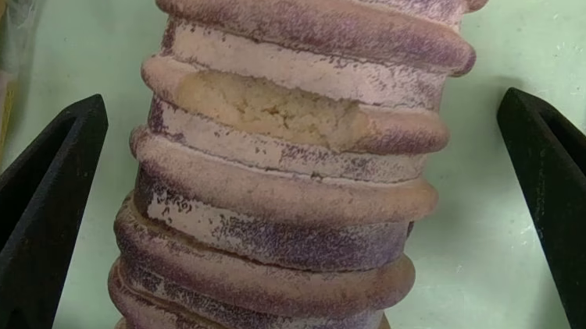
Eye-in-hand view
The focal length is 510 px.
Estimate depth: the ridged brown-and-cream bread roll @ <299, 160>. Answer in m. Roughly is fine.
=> Approx. 0.10 metres
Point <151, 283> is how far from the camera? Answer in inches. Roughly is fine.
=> Approx. 4 inches
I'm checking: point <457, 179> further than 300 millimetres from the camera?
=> No
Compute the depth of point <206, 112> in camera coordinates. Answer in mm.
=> Approx. 96 millimetres
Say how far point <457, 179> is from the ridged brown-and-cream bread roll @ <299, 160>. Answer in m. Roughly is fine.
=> Approx. 0.06 metres
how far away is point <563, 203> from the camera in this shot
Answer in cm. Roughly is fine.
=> Approx. 10 centimetres
